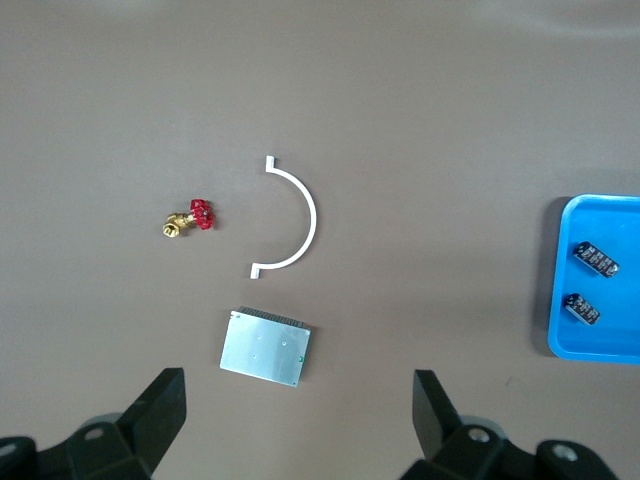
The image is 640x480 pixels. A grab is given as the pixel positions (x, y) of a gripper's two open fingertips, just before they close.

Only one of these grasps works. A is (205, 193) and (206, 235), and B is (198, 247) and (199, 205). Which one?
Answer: A

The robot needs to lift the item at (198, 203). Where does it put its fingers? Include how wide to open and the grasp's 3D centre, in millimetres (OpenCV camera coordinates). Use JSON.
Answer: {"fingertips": [[188, 222], [222, 206]], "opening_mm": 62, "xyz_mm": [-191, -48, 627]}

